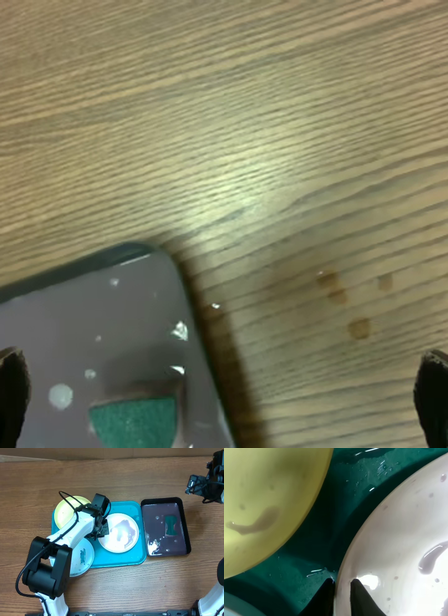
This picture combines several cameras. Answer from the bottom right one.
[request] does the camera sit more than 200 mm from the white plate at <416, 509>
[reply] no
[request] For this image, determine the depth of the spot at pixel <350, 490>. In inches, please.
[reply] around 3.5 in
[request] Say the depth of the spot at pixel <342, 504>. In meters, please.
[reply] around 0.093 m
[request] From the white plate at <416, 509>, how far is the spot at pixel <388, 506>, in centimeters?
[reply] around 1.7 cm
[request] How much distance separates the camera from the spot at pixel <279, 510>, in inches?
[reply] around 3.5 in
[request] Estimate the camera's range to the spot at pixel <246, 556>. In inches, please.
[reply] around 3.5 in
